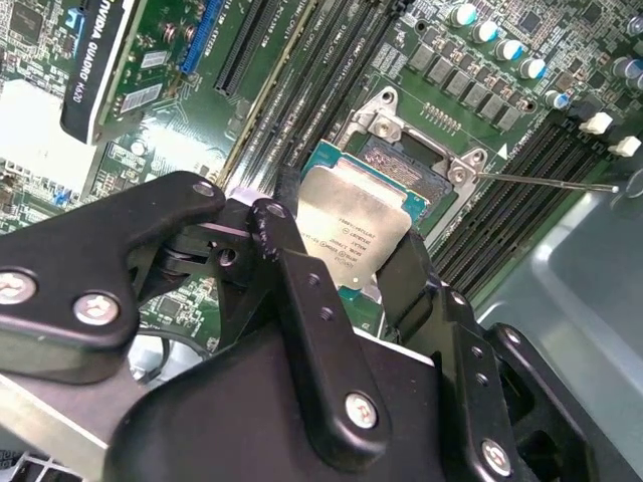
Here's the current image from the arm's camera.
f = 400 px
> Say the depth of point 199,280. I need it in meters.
0.238 m
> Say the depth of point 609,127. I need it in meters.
0.186 m
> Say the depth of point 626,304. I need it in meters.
0.171 m
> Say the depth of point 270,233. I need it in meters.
0.099 m
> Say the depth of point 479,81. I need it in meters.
0.188 m
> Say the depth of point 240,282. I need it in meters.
0.108 m
